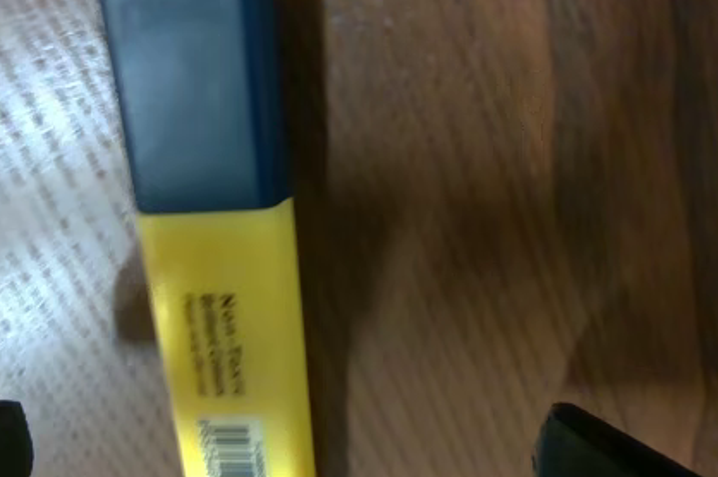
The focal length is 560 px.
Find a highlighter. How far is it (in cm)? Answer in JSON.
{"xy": [191, 36], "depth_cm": 7.4}
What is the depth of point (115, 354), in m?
0.114
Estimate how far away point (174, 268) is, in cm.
8.7
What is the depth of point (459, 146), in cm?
9.3
